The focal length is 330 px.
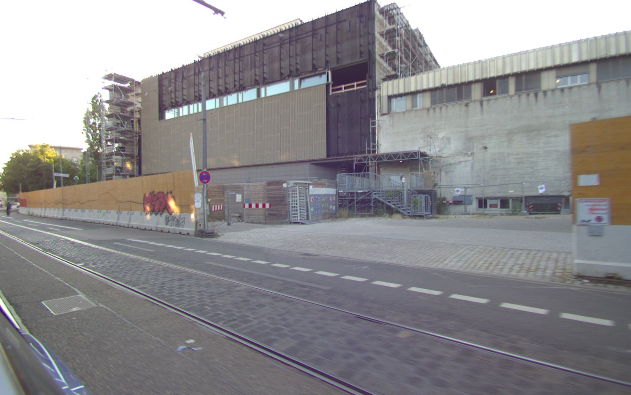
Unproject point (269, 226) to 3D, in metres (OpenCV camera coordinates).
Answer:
(-2.28, 1.65, 18.32)

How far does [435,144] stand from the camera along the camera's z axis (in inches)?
1074

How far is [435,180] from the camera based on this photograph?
879 inches

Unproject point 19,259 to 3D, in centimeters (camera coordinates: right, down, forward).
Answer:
(-786, 166, 884)

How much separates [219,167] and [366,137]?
19.3m

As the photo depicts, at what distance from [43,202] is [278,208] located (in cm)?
3293

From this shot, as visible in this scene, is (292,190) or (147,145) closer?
(292,190)

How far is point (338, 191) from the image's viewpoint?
2276 cm

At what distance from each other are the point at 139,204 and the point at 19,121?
10.7m

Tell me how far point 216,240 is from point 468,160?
20932 millimetres

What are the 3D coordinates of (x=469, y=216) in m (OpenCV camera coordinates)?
(10.17, 1.23, 21.06)

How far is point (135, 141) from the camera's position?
5158 centimetres

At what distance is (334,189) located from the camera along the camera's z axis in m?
22.5

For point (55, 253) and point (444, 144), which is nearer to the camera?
point (55, 253)

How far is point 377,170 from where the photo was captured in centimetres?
2995

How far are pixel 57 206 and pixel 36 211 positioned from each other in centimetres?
1034

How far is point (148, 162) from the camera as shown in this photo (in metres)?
48.3

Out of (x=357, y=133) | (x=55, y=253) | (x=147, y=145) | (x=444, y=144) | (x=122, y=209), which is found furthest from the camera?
(x=147, y=145)

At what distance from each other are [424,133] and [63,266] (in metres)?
26.2

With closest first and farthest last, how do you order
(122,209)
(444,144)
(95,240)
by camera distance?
(95,240) < (122,209) < (444,144)

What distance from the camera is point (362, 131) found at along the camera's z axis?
30.7 m

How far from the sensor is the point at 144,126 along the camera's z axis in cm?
4893

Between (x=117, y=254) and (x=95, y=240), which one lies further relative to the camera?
(x=95, y=240)
